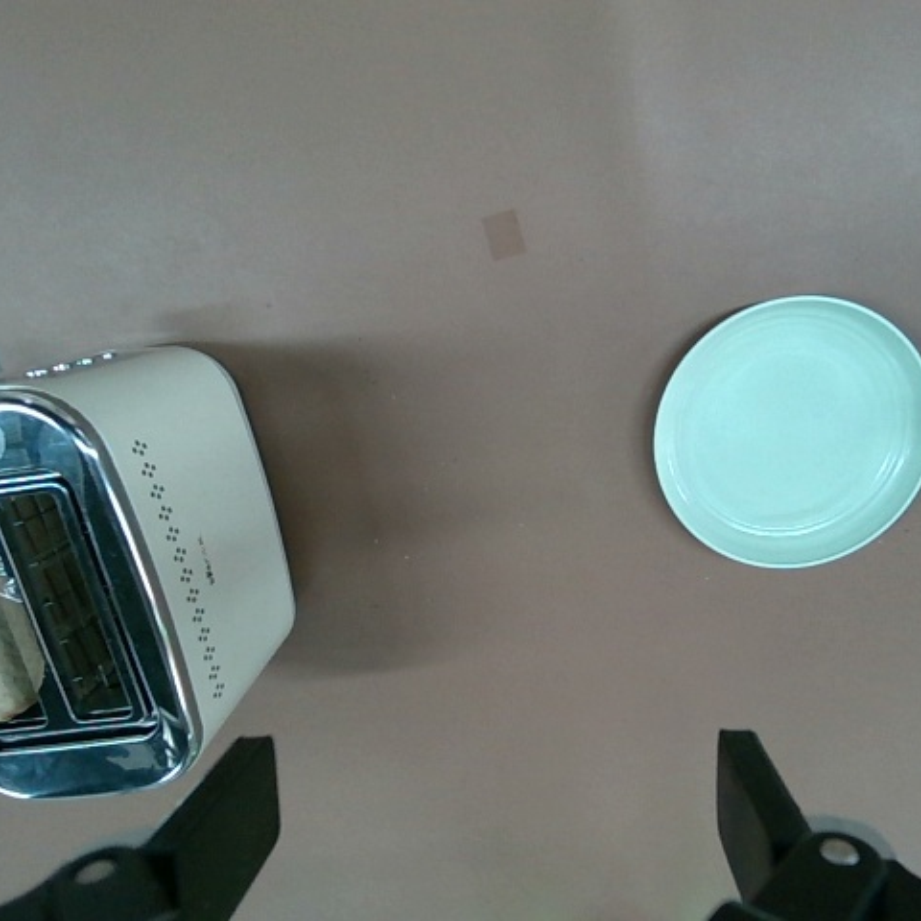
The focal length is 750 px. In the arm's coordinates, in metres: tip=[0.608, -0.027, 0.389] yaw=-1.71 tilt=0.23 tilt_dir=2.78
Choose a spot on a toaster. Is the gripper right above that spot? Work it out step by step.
Toaster: at (106, 480)
Where the gripper would land: (561, 386)
Gap right in the picture ≈ -0.231 m
Gap up in the picture ≈ -0.011 m
Picture right, in the arm's axes = (cos(yaw), sin(yaw)) = (cos(-1.71), sin(-1.71)) = (-0.139, -0.990)
Picture up, in the arm's axes = (-sin(yaw), cos(yaw)) = (0.990, -0.139)
Move = gap right · picture right + gap up · picture up = -0.231 · (-0.139, -0.990) + (-0.011) · (0.990, -0.139) = (0.021, 0.230) m
Target = tip + move = (0.608, -0.027) + (0.021, 0.230) = (0.629, 0.203) m
Distance to move = √(0.021² + 0.230²) = 0.231 m
Lined up (within 0.02 m)? 0.231 ≥ 0.02, so no
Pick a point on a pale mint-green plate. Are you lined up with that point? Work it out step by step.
Pale mint-green plate: at (797, 426)
Where the gripper would land: (561, 386)
Gap right in the picture ≈ 0.171 m
Gap up in the picture ≈ -0.030 m
Picture right, in the arm's axes = (cos(yaw), sin(yaw)) = (cos(-1.71), sin(-1.71)) = (-0.139, -0.990)
Picture up, in the arm's axes = (-sin(yaw), cos(yaw)) = (0.990, -0.139)
Move = gap right · picture right + gap up · picture up = 0.171 · (-0.139, -0.990) + (-0.030) · (0.990, -0.139) = (-0.053, -0.165) m
Target = tip + move = (0.608, -0.027) + (-0.053, -0.165) = (0.555, -0.192) m
Distance to move = √((-0.053)² + (-0.165)²) = 0.173 m
Lined up (within 0.02 m)? 0.173 ≥ 0.02, so no
